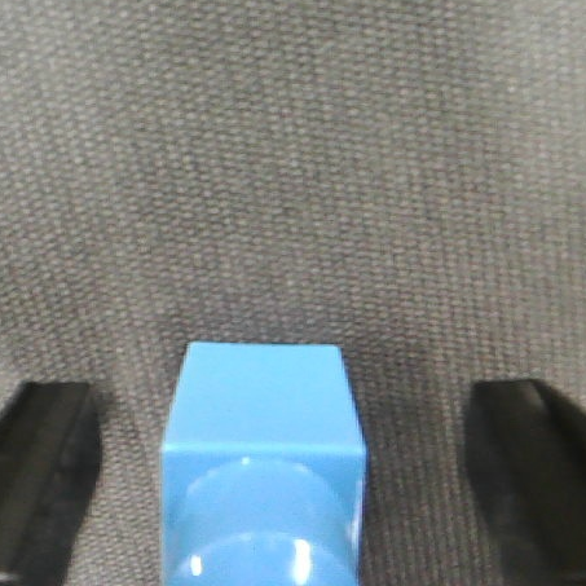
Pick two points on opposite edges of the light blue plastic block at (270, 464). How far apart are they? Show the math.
Actual size ~ 3.1 cm
Endpoints: (162, 464), (365, 464)
Apparent size = 365 - 162 = 203 px
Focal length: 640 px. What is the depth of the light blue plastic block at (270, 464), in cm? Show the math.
Depth = focal length * actual size / apparent size = 640 * 3.1 / 203 = 9.8 cm
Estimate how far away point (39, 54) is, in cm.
11.3
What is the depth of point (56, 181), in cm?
12.0
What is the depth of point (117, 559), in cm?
14.4
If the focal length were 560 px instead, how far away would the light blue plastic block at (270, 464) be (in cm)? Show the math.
Depth = focal length * actual size / apparent size = 560 * 3.1 / 203 = 8.6 cm
